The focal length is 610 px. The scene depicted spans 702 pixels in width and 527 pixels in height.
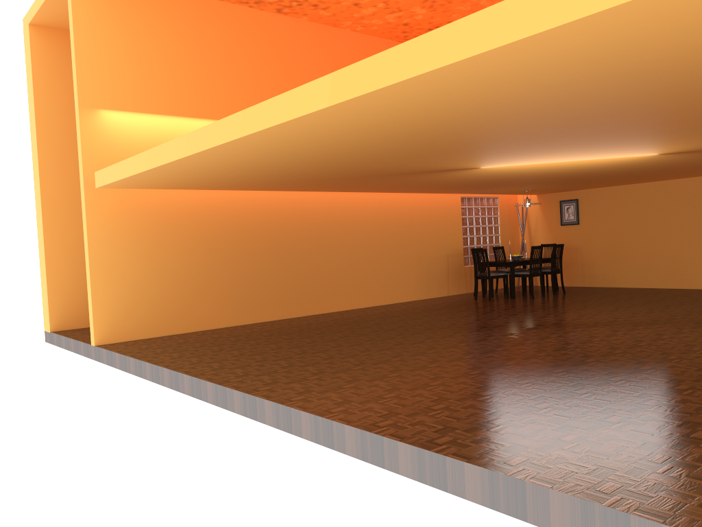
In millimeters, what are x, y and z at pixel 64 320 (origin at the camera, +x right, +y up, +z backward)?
(-3992, -798, -8479)

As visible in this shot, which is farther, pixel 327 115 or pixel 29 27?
pixel 29 27

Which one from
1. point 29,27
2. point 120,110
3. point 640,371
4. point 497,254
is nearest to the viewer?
point 640,371

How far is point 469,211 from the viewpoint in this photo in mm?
10890

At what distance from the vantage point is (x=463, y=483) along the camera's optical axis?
2.66 metres

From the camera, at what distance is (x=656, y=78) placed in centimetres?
303

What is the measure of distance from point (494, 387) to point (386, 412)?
849 millimetres

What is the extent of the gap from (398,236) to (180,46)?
14.1 ft

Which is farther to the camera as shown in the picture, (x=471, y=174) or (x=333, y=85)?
(x=471, y=174)

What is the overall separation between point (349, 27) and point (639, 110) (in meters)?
6.09

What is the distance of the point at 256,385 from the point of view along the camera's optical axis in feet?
14.3

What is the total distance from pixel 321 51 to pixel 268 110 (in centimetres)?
556

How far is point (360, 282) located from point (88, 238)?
3.98 metres

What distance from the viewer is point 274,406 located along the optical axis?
3.86m

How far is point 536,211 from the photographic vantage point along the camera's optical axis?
452 inches

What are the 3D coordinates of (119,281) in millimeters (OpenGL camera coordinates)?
(-2656, -209, -6978)

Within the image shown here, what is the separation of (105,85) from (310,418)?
202 inches

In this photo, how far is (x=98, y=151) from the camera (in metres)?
6.85

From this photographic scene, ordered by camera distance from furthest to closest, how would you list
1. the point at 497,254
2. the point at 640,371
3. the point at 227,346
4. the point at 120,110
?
1. the point at 497,254
2. the point at 120,110
3. the point at 227,346
4. the point at 640,371

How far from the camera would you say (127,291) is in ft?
23.1

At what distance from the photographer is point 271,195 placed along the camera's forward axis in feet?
27.1

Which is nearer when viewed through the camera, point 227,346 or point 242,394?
point 242,394

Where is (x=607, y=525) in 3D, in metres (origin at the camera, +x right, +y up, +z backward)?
(0.91, -0.93, -2.15)
